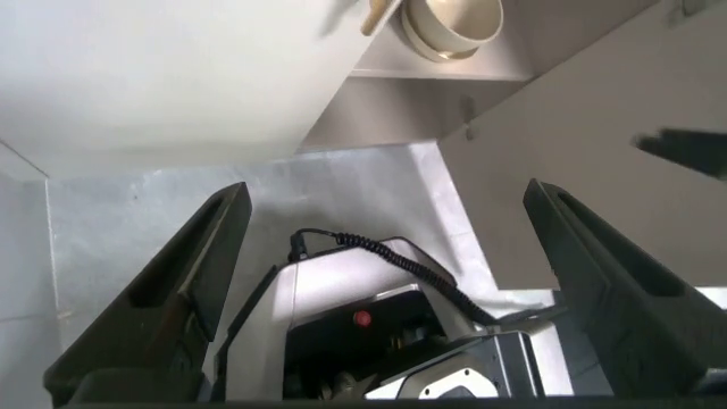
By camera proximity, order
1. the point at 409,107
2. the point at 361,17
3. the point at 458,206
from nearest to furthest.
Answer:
the point at 361,17
the point at 409,107
the point at 458,206

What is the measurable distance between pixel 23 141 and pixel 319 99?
322 millimetres

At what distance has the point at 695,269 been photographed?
51.8 centimetres

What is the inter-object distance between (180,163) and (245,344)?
295mm

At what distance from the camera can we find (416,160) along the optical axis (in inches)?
38.45

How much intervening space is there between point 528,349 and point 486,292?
0.57m

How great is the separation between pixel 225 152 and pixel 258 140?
0.204 feet

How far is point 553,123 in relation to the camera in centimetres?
62.7

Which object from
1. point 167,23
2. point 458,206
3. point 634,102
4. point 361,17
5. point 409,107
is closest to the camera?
point 167,23

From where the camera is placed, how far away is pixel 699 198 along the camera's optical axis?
487mm

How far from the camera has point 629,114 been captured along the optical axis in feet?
1.72

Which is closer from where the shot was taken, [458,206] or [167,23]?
[167,23]

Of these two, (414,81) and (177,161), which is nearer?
(177,161)

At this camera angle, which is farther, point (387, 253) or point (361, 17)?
point (387, 253)

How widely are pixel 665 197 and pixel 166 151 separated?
708 millimetres

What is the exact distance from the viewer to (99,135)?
41.0 cm

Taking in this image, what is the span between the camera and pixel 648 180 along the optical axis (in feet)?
1.74

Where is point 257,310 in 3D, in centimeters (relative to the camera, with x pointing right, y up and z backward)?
(-15.5, -14.9, -55.1)

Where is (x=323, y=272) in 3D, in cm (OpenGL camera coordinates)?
(-6.0, -9.7, -58.9)

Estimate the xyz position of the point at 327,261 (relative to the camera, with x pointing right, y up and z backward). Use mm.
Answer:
(-53, -81, -592)

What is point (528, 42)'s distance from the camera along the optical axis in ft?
2.03

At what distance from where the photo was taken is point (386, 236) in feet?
2.98

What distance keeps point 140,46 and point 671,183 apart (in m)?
0.65
